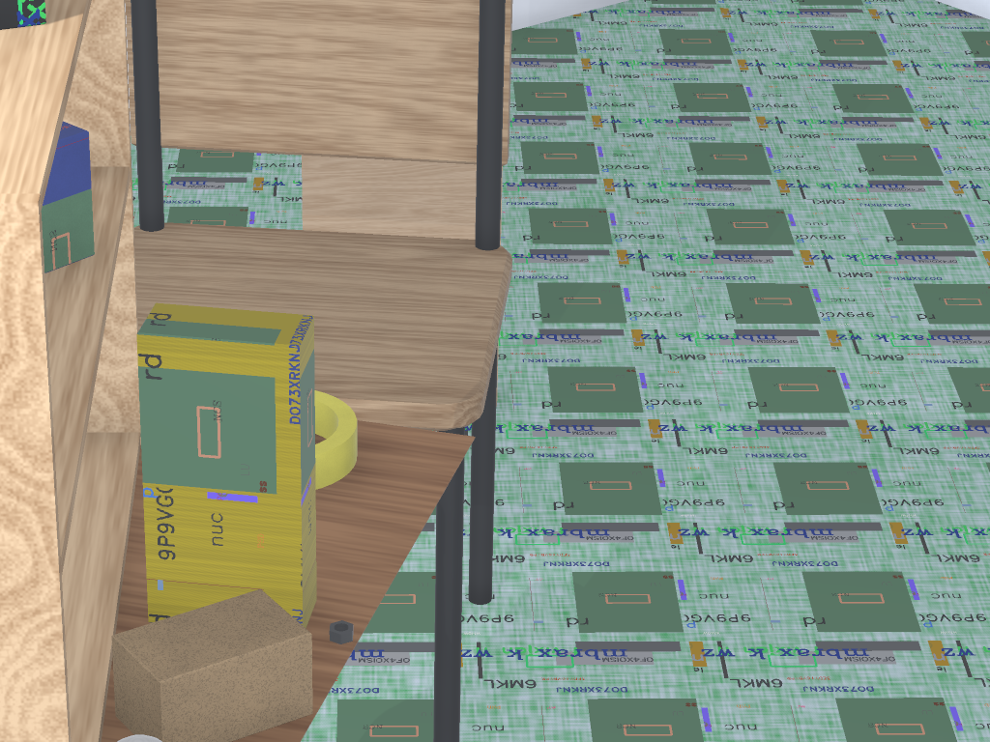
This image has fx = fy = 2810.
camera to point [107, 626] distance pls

1.55m

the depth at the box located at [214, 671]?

1.44m

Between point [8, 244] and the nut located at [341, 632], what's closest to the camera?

point [8, 244]

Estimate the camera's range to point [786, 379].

3.89m

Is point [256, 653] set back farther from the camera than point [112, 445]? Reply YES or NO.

NO

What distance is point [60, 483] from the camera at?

1.32m

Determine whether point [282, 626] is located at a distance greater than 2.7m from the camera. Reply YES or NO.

NO

